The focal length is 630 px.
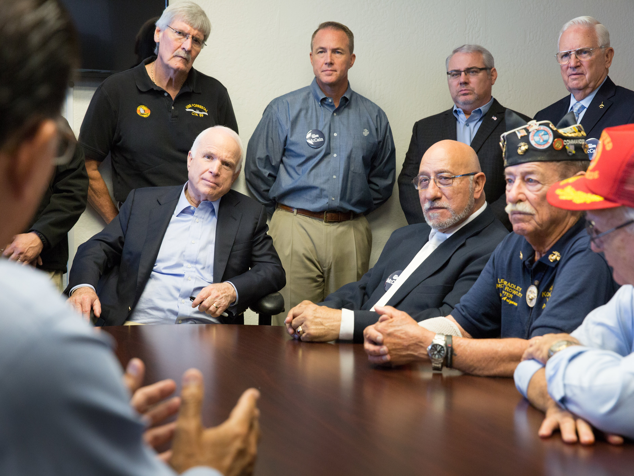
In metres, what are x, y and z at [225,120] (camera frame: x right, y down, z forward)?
(-0.56, -0.71, 3.86)

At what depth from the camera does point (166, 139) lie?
141 inches

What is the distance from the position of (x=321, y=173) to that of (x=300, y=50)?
0.90 m

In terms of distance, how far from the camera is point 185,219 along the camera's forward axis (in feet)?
9.86

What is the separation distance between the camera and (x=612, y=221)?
123 cm

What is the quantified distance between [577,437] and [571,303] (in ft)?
1.72

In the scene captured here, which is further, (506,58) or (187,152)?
(506,58)

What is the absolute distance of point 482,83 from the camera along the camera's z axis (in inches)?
159

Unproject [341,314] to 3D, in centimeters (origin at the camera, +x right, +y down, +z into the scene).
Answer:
(8, 25, 210)

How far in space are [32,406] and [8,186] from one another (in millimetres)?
225

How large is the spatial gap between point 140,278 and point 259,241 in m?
0.60

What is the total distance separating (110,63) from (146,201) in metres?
1.20

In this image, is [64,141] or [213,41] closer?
[64,141]

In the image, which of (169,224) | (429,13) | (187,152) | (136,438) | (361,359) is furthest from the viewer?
(429,13)

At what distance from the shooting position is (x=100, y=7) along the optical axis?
370 centimetres

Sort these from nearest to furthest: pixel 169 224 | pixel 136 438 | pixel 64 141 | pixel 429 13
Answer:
pixel 136 438, pixel 64 141, pixel 169 224, pixel 429 13

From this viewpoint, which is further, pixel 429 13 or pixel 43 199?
pixel 429 13

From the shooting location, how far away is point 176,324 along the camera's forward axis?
2.34m

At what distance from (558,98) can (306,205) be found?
239cm

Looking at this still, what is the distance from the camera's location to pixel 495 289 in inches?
77.7

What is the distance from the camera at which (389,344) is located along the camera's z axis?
169 centimetres

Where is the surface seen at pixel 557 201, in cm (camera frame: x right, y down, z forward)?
(51, -8, 134)

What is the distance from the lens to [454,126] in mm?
4040
